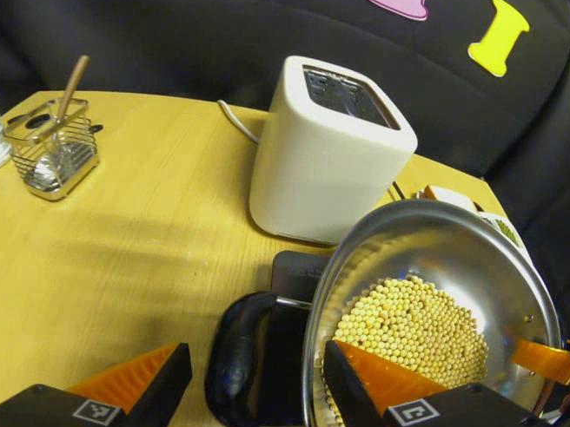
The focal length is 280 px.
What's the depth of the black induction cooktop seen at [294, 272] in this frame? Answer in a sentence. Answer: The estimated depth of the black induction cooktop seen at [294, 272] from the camera is 21.6 centimetres.
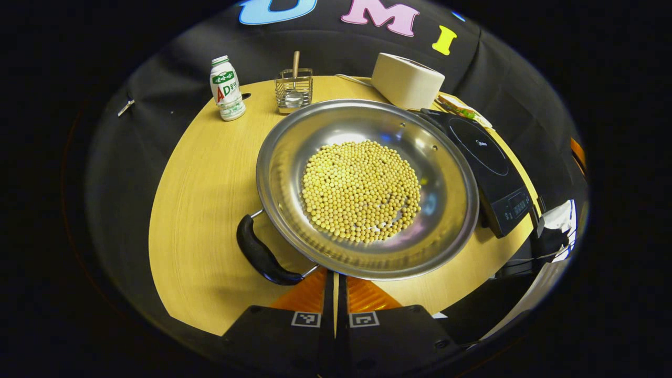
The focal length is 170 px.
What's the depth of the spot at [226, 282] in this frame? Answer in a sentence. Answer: The estimated depth of the spot at [226, 282] from the camera is 14.7 centimetres.
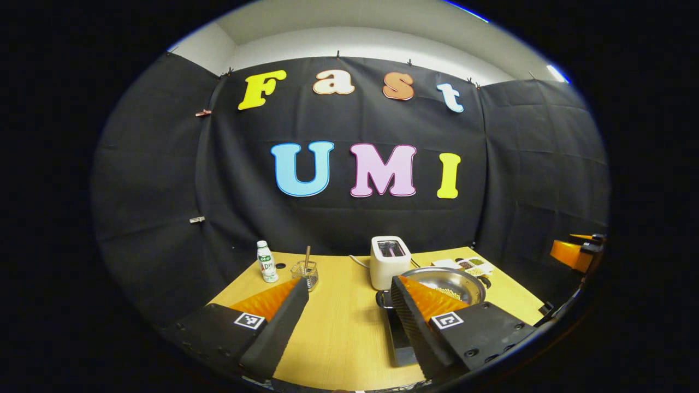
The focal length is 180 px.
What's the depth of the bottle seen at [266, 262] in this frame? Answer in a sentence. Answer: The estimated depth of the bottle seen at [266, 262] from the camera is 56.7 centimetres.
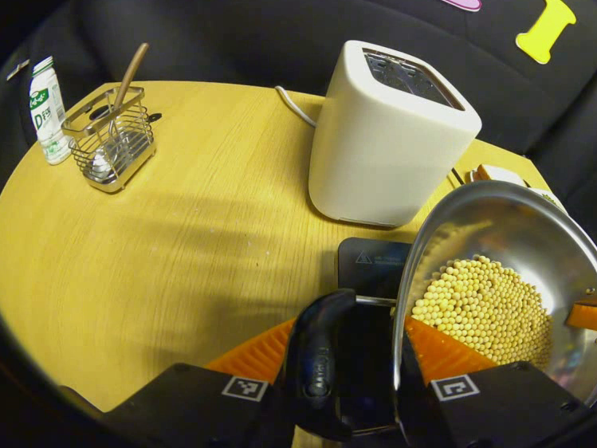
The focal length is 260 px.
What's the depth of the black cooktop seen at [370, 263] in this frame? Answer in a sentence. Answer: The estimated depth of the black cooktop seen at [370, 263] from the camera is 19.3 centimetres.
